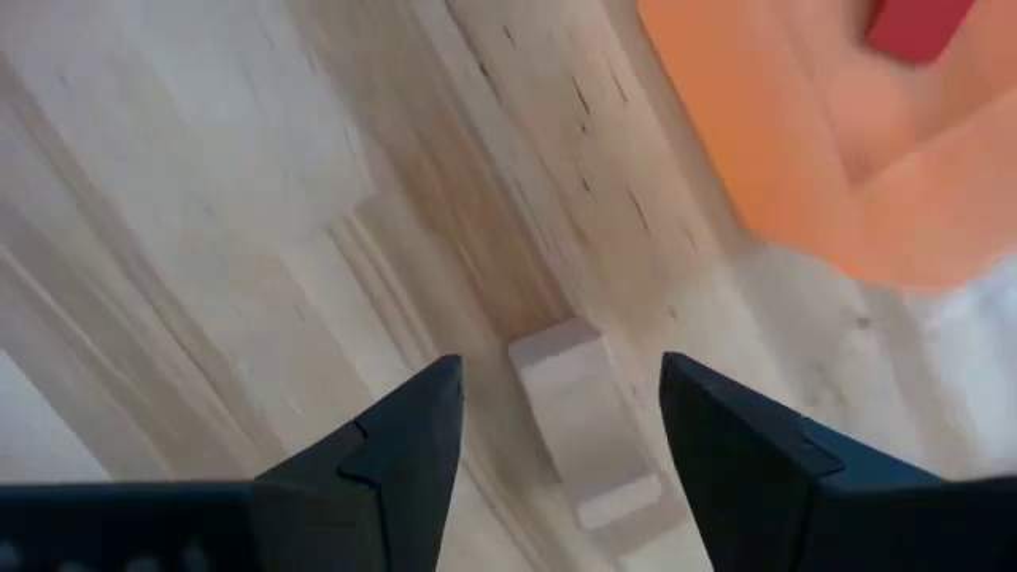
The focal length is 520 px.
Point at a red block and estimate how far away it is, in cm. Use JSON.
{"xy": [912, 29], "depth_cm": 17.9}
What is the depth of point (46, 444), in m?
0.17
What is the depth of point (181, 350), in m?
0.17
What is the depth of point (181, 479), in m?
0.18
